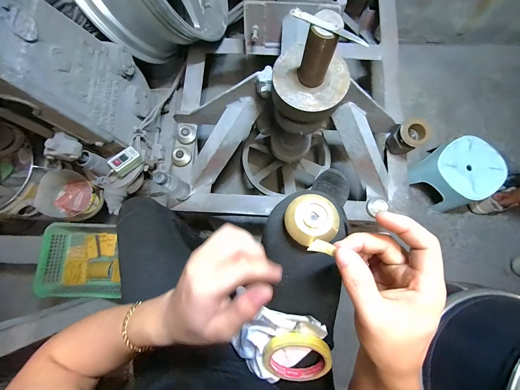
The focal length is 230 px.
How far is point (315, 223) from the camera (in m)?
0.254
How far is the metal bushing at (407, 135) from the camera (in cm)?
67.2
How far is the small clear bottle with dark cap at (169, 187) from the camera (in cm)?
61.4
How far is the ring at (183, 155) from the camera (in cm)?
71.7
